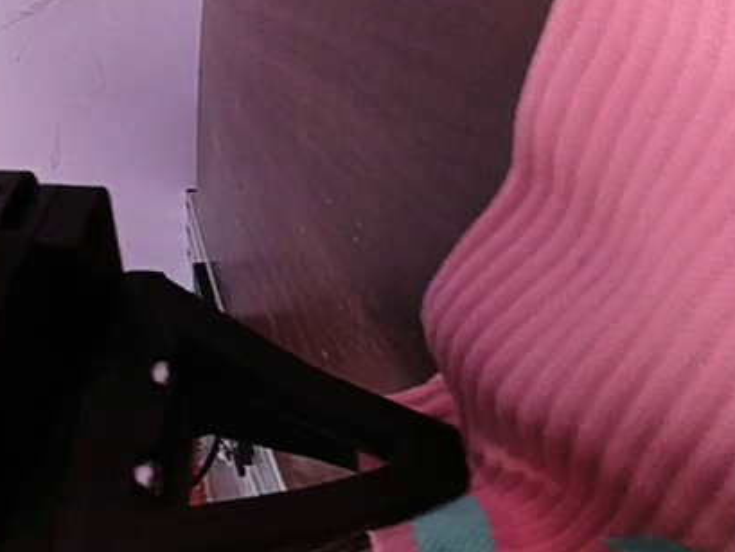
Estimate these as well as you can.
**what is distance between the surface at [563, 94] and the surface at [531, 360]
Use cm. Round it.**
It comes to 4 centimeters.

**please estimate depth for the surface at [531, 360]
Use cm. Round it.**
9 centimeters from the camera.

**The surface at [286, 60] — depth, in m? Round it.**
Close to 0.24 meters.

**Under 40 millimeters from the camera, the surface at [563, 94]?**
No

